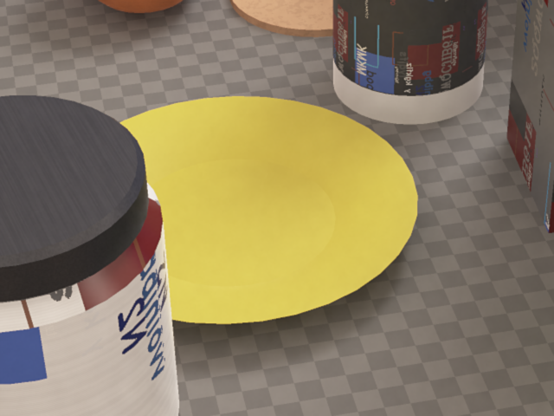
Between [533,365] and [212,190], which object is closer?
[533,365]

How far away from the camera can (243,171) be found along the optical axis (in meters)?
0.658

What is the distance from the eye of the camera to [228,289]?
0.593m

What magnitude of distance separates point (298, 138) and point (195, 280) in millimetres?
94

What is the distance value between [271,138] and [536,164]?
4.48 inches

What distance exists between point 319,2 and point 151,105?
113mm

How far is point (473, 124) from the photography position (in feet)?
2.257

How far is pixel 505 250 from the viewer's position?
0.618m

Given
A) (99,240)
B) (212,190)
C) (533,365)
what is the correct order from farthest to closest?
(212,190)
(533,365)
(99,240)

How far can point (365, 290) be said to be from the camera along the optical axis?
0.601 meters

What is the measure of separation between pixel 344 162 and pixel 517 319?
10.8 centimetres

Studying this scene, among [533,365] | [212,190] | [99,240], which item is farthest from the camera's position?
[212,190]

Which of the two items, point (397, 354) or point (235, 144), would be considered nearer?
point (397, 354)

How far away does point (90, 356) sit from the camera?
0.403 metres

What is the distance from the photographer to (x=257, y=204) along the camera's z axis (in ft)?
2.098

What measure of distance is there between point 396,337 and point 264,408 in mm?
60

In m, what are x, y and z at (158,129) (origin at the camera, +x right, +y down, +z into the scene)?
(-0.051, -0.034, 0.669)

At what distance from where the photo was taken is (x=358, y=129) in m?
0.662

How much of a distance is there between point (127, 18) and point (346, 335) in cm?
25.5

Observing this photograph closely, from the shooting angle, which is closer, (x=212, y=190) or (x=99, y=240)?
(x=99, y=240)

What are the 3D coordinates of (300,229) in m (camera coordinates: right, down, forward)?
(0.010, 0.009, 0.625)

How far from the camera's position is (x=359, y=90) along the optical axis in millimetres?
689

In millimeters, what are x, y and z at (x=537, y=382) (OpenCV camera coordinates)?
(94, 62, 558)
